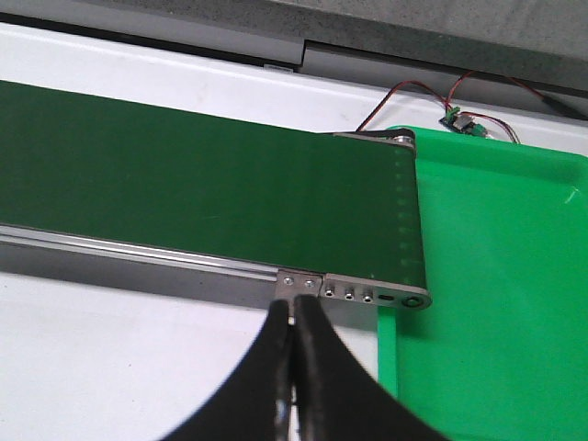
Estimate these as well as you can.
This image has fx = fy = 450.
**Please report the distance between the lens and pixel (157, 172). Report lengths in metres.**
about 0.362 m

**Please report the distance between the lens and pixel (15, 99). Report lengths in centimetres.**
about 39.1 cm

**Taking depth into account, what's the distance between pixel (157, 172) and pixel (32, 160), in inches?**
about 3.7 in

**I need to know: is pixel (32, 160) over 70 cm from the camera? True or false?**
false

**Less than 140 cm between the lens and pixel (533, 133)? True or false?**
true

